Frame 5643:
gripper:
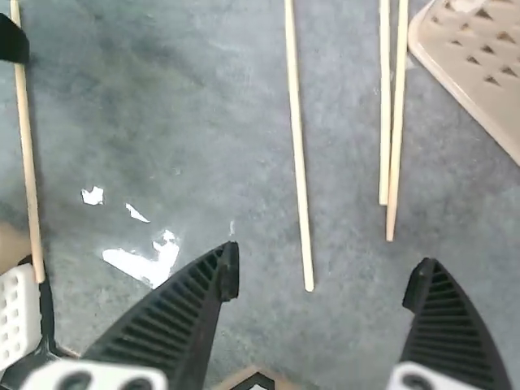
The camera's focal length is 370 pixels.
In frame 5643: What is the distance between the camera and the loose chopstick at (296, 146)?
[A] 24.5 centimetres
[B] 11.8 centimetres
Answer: [A] 24.5 centimetres
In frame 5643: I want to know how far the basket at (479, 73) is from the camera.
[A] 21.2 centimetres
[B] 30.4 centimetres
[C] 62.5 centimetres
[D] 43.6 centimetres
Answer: [A] 21.2 centimetres
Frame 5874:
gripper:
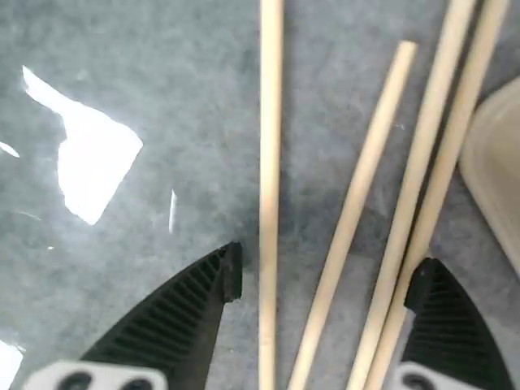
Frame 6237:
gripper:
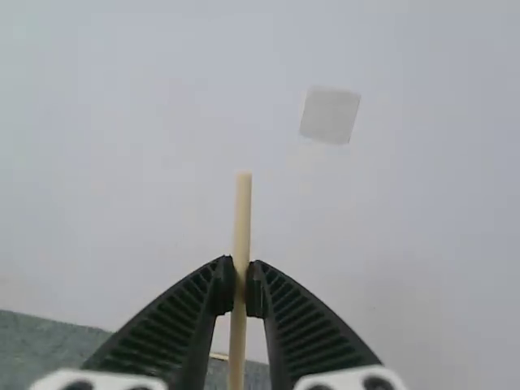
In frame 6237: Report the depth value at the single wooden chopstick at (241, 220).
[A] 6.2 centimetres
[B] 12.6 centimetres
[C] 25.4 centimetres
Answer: [B] 12.6 centimetres
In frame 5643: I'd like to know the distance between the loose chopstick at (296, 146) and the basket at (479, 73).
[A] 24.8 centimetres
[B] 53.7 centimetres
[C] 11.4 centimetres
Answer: [C] 11.4 centimetres
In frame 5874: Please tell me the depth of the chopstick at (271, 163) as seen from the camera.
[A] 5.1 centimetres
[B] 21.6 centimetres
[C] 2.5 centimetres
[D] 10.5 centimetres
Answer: [D] 10.5 centimetres
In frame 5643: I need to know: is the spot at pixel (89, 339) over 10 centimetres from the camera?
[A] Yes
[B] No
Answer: [A] Yes
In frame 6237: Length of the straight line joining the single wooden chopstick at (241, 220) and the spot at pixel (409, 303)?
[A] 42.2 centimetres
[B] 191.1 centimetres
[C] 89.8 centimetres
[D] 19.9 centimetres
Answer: [A] 42.2 centimetres
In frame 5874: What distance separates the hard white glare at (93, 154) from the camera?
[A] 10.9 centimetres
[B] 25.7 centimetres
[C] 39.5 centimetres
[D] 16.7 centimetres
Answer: [A] 10.9 centimetres
